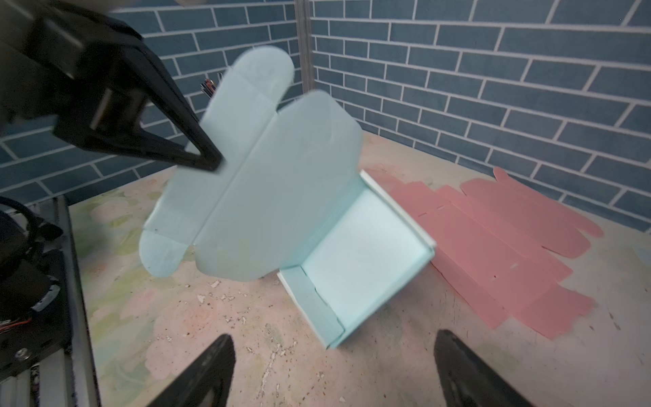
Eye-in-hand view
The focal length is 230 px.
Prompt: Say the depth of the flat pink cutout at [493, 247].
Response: roughly 377 mm

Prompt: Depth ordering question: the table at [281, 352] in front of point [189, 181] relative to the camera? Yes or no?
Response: no

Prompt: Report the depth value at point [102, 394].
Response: roughly 250 mm

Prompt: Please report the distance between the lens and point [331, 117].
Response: roughly 199 mm

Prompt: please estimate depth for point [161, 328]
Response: roughly 299 mm

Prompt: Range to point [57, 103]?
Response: roughly 132 mm

